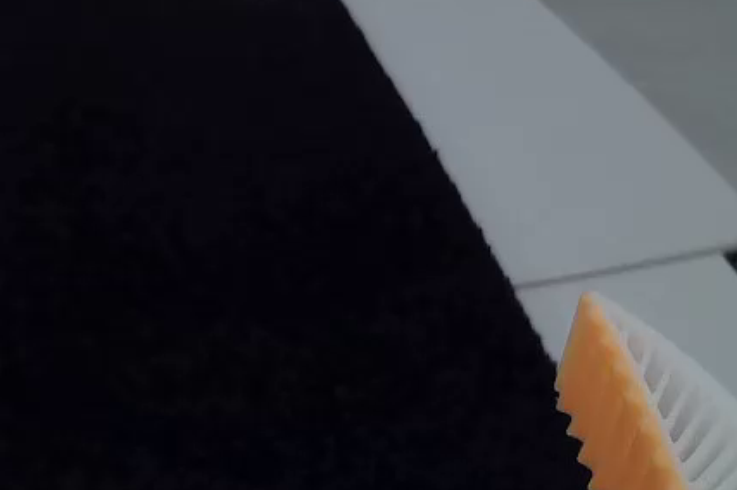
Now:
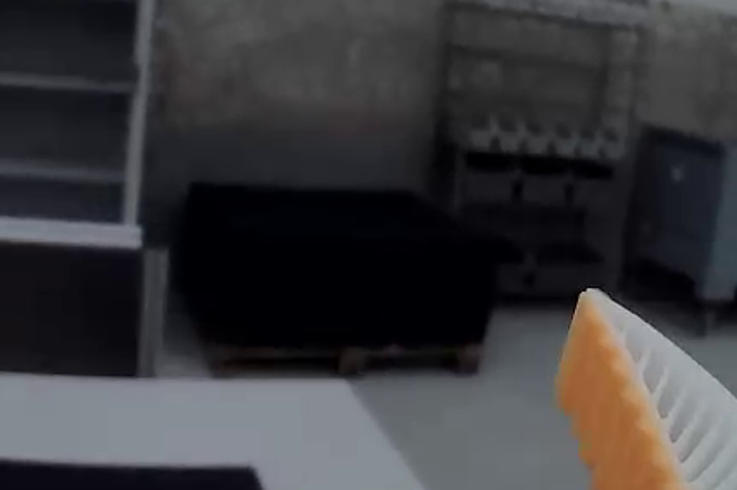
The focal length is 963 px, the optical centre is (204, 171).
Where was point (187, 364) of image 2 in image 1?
out of view
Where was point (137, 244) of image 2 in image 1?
out of view
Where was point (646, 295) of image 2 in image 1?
out of view
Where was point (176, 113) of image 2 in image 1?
out of view
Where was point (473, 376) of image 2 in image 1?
out of view
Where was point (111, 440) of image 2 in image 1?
out of view
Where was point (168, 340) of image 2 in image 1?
out of view
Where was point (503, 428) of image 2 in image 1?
out of view
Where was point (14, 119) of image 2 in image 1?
out of view
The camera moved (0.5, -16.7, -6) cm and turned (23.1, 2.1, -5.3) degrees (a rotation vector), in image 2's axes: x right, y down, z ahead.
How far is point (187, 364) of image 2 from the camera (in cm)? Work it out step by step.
In image 1: out of view, so can't triangulate
Depth by eye ≈ 332.9 cm
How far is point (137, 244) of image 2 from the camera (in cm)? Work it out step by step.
In image 1: out of view, so can't triangulate
Depth by eye ≈ 172.2 cm
